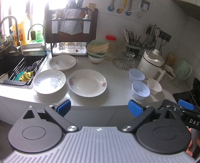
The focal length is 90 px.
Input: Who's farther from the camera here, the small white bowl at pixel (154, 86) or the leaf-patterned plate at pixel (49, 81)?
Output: The small white bowl.
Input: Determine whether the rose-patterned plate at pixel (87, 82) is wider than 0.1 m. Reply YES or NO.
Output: YES.
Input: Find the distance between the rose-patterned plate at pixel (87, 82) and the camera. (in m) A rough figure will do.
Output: Approximately 0.51 m.
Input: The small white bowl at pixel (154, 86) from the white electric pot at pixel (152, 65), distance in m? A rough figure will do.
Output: Approximately 0.15 m.
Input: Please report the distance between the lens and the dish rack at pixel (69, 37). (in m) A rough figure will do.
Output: Approximately 0.64 m.
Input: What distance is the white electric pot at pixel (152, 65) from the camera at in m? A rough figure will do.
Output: Approximately 0.57 m.
